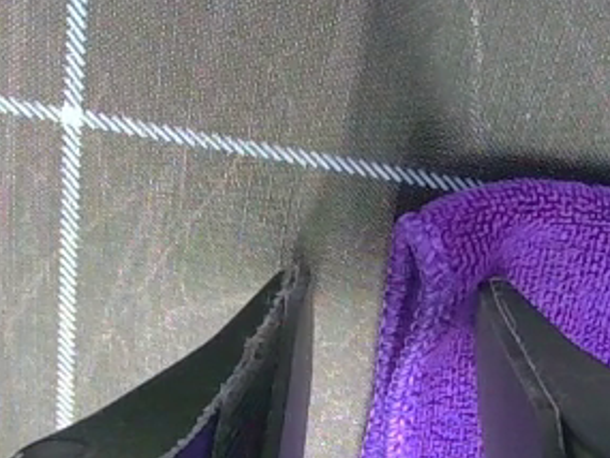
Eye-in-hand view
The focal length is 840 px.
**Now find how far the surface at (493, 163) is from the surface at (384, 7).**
About 32 millimetres

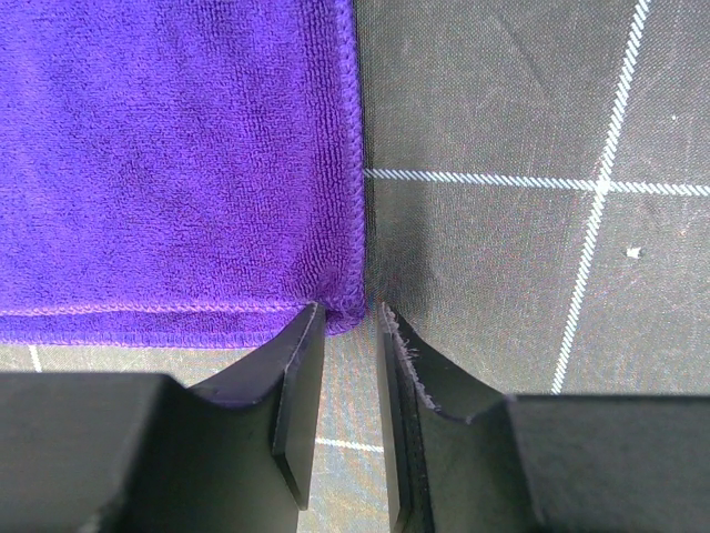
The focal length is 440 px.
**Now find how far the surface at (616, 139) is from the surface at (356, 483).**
About 158 millimetres

